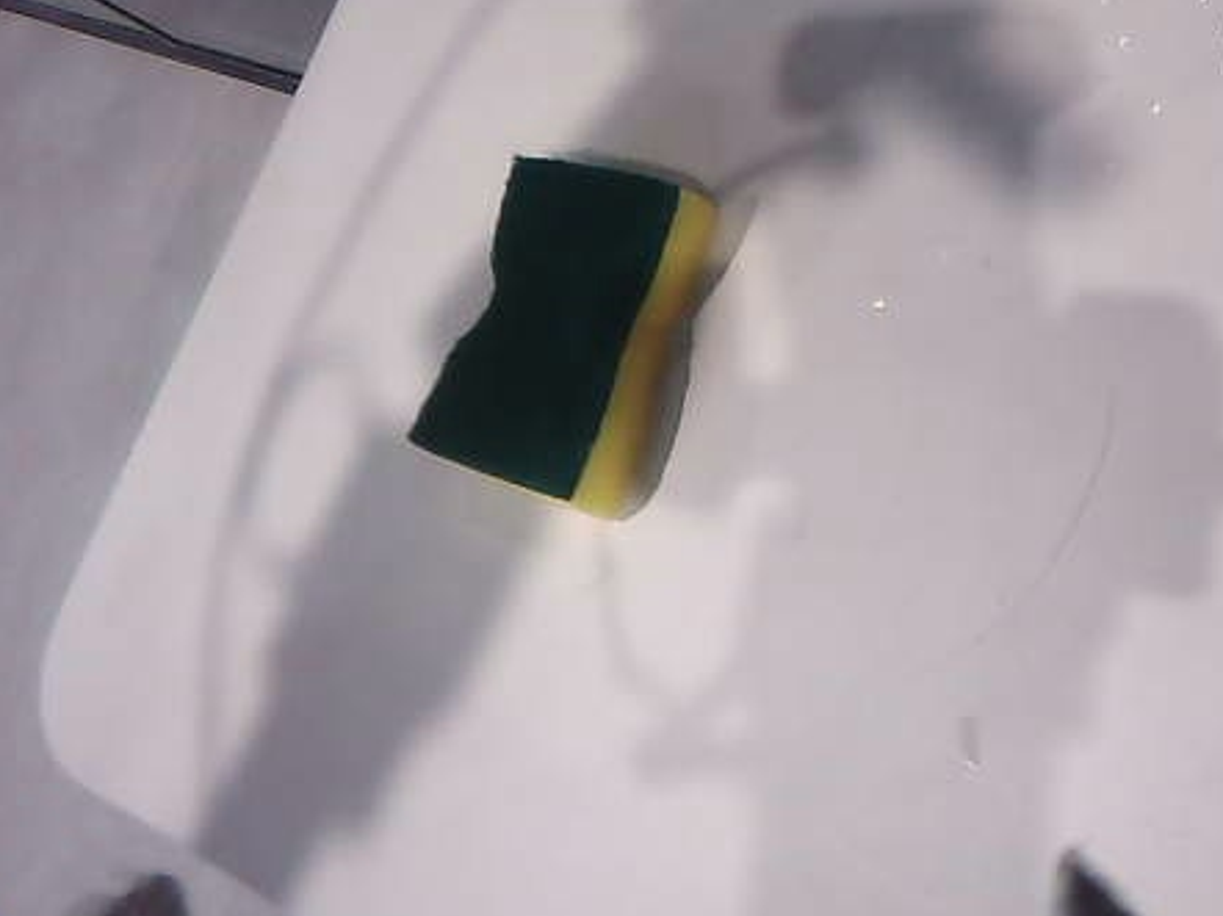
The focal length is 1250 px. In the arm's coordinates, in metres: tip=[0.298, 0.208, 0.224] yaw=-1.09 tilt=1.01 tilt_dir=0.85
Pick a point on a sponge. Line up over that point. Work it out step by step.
Sponge: pixel (565, 330)
Going straight down, the gripper lands at: (1220, 877)
Offset right in the picture ≈ -0.172 m
Offset up in the picture ≈ 0.152 m
Picture right, in the arm's axes = (cos(yaw), sin(yaw)) = (cos(-1.09), sin(-1.09)) = (0.462, -0.887)
Picture up, in the arm's axes = (-sin(yaw), cos(yaw)) = (0.887, 0.462)
Move = offset right * picture right + offset up * picture up = -0.172 * (0.462, -0.887) + 0.152 * (0.887, 0.462) = (0.055, 0.223) m
Target = tip + move = (0.298, 0.208) + (0.055, 0.223) = (0.353, 0.431) m
Distance to move = sqrt(0.055^2 + 0.223^2) = 0.230 m
Lined up already (within 0.02 m)? 0.230 >= 0.02, so no
